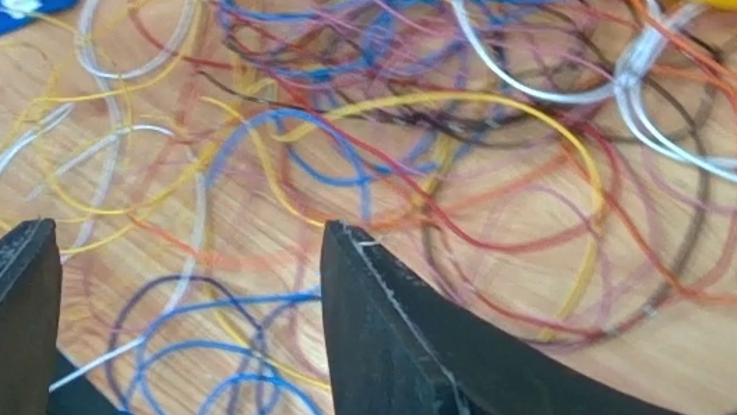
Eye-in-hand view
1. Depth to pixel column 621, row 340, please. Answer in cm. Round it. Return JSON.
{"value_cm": 33}
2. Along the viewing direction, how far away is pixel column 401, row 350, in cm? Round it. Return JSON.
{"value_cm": 9}
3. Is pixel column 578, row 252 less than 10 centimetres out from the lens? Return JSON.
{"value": false}
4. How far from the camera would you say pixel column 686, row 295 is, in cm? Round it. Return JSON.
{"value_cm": 33}
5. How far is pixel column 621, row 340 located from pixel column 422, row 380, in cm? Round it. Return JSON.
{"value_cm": 26}
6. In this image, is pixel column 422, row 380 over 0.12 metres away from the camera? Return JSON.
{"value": false}
